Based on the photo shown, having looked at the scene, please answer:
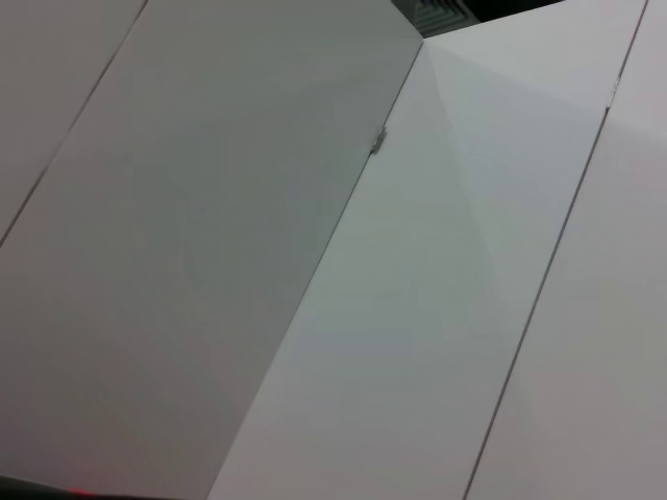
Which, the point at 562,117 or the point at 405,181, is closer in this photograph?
the point at 562,117

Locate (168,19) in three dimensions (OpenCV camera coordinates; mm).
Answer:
(-212, -286, 785)

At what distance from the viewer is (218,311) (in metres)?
0.869

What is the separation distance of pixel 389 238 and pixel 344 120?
0.686ft

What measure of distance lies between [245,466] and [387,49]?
66.3 cm

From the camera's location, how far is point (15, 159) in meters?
0.696

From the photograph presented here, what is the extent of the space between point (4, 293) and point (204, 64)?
36.7 cm

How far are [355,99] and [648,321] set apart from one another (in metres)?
0.553

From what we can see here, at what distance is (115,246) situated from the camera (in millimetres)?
772

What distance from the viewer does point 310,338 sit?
905mm

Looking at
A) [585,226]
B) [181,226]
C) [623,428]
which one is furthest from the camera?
[181,226]

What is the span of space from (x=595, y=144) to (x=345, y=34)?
1.366ft

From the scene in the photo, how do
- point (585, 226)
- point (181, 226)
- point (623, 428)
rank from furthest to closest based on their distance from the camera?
point (181, 226)
point (585, 226)
point (623, 428)

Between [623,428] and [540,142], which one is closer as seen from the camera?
[623,428]

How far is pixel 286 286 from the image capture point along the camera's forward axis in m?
0.936

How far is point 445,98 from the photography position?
946 millimetres

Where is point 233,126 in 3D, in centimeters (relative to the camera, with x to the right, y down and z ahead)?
(-14.4, -16.9, 85.5)

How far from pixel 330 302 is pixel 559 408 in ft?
1.245

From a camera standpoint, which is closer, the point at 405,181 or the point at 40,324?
the point at 40,324

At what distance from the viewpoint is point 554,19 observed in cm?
86.6

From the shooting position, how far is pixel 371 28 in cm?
98.3

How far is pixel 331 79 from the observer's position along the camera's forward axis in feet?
3.106

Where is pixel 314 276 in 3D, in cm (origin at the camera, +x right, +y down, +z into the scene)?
(-4.0, 3.8, 96.1)
